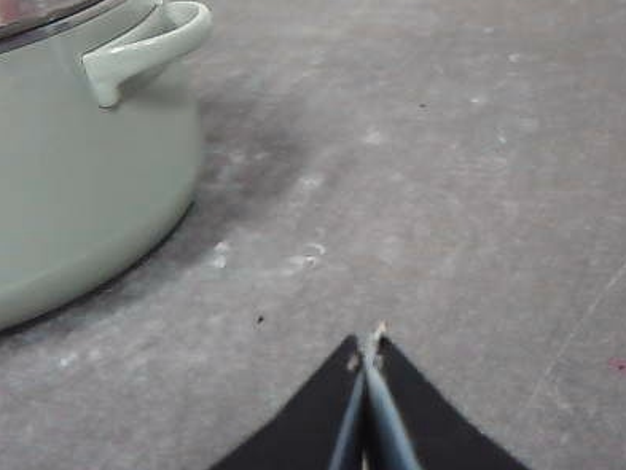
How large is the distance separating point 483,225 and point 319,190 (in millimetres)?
106

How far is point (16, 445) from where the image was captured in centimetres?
29.9

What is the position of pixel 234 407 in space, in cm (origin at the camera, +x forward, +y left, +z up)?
(29.7, 3.1, -7.0)

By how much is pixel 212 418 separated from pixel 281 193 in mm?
175

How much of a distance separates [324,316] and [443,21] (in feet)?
1.369

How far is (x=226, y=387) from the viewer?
30.7 centimetres

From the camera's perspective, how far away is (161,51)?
31.2cm

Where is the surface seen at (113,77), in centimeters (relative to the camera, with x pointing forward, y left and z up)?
(31.4, 8.5, 6.8)

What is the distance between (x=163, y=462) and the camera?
0.916 feet

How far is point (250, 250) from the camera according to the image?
0.390 metres

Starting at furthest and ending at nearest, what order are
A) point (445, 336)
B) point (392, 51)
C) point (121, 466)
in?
point (392, 51)
point (445, 336)
point (121, 466)

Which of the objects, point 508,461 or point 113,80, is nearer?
point 508,461

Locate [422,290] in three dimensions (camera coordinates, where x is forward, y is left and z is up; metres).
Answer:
(0.339, -0.052, -0.027)

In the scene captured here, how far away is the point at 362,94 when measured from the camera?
0.545m

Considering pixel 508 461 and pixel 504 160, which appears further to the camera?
pixel 504 160

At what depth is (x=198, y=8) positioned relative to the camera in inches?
13.43

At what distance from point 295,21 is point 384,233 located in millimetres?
396

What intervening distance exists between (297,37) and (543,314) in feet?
1.447

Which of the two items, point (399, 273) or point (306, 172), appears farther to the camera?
point (306, 172)

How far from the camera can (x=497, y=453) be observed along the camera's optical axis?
88mm

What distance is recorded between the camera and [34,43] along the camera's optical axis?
11.66 inches

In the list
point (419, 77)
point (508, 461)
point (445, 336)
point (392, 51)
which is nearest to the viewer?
point (508, 461)

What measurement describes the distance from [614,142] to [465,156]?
0.298 ft
